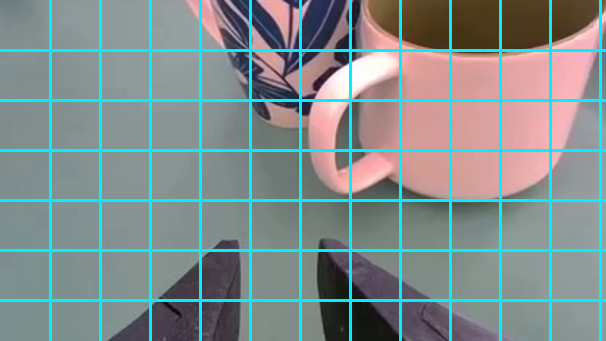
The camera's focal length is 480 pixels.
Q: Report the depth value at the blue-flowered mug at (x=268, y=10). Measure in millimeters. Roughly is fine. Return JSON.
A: {"result_mm": 232}
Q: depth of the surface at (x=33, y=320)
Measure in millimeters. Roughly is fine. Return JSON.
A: {"result_mm": 220}
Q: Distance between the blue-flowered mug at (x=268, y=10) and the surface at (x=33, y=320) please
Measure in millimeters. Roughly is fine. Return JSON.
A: {"result_mm": 191}
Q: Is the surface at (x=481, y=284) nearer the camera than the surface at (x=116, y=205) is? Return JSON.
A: {"result": true}
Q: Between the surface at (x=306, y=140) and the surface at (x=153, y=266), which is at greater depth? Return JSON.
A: {"result": "surface at (x=306, y=140)"}
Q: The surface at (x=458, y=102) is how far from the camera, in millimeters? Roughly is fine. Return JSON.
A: {"result_mm": 196}
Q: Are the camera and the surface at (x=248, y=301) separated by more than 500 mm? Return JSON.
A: {"result": false}
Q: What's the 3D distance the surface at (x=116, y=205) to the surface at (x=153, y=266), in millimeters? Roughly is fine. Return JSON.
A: {"result_mm": 54}
